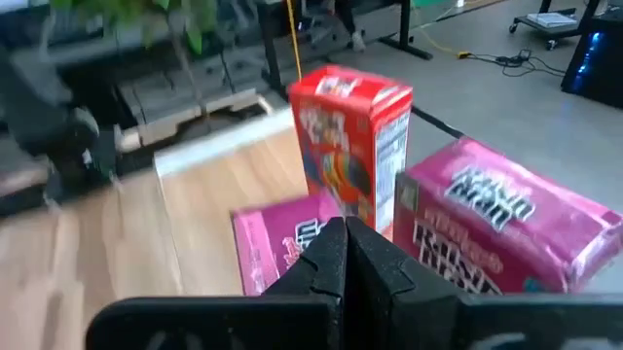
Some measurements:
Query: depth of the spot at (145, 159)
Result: ~63.4 centimetres.
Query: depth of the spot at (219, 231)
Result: ~28.6 centimetres.
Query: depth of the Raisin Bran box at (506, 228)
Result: ~10.5 centimetres.
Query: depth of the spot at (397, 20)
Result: ~363.1 centimetres.
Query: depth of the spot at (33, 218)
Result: ~56.2 centimetres.
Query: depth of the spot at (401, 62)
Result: ~293.4 centimetres.
